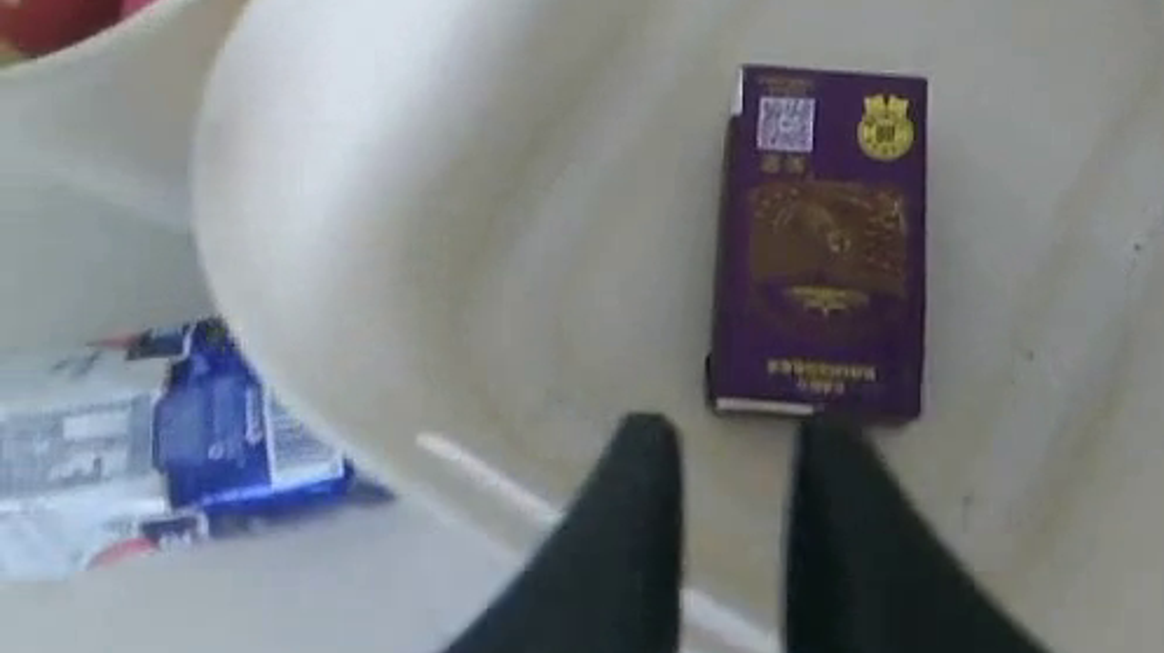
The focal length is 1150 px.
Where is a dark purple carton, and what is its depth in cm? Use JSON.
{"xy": [820, 303], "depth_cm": 26.9}
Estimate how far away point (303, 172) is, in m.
0.203
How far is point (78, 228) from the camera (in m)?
0.311
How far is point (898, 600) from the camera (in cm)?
8.6
